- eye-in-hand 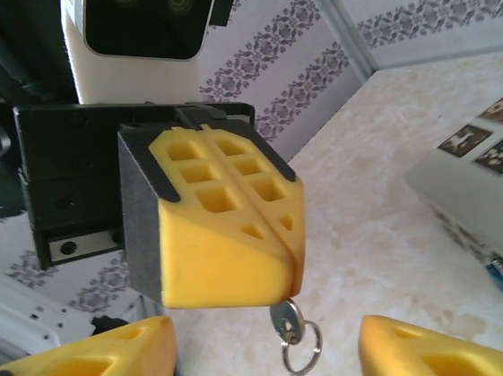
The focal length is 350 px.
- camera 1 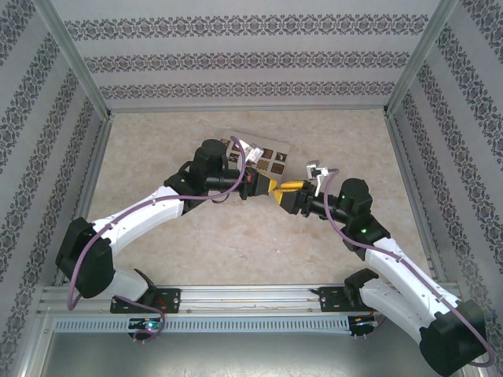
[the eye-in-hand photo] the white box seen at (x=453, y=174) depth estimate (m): 0.319
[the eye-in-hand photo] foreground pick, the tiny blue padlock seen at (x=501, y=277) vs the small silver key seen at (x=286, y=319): small silver key
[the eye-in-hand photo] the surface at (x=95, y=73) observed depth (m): 0.130
